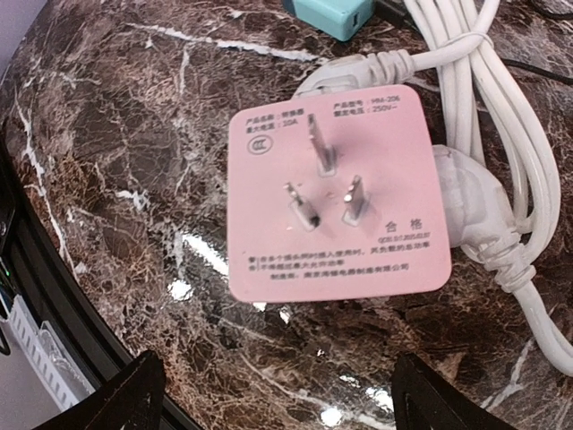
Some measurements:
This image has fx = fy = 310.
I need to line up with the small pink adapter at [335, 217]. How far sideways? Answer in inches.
right 0.6
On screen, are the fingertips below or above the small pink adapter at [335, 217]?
below
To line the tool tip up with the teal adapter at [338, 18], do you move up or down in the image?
up
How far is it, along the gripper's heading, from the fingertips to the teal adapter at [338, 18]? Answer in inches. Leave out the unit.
3.7
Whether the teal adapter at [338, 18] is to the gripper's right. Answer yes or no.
yes
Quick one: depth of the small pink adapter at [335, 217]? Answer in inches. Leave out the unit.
3.1
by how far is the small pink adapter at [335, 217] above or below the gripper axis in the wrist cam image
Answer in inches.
up 2.1
